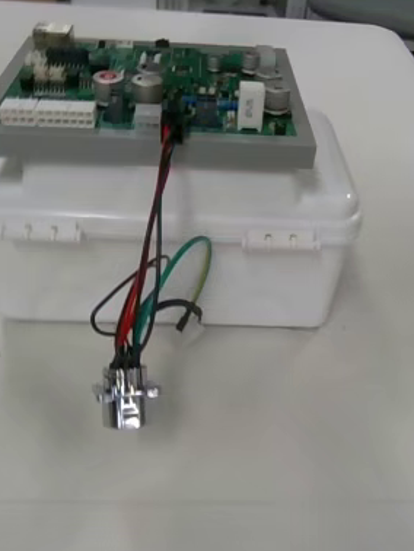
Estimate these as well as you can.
Question: Estimate how far from the lens the plug located at (x=169, y=130) is. (in m)
Answer: 0.324

Question: Which is further off, the round metal socket located at (x=123, y=398) or the board located at (x=142, y=99)?
Answer: board

Question: What depth would a depth sensor at the camera report for the point at (x=92, y=474)? (in m)
Answer: 0.327

Question: Identify the one closer to the camera: the point at (x=228, y=420) or the point at (x=315, y=29).
Answer: point at (x=228, y=420)

Question: Say the depth of the point at (x=315, y=99). (in m)
Answer: 0.772

Question: What's the range from the camera to the point at (x=149, y=44)? (in m)
Answer: 0.439

Question: What's the z-distance of the point at (x=152, y=477) from the camera? (in m)
Answer: 0.326

Question: What's the distance to the point at (x=408, y=15) from the camera position? (in m)
Answer: 1.999

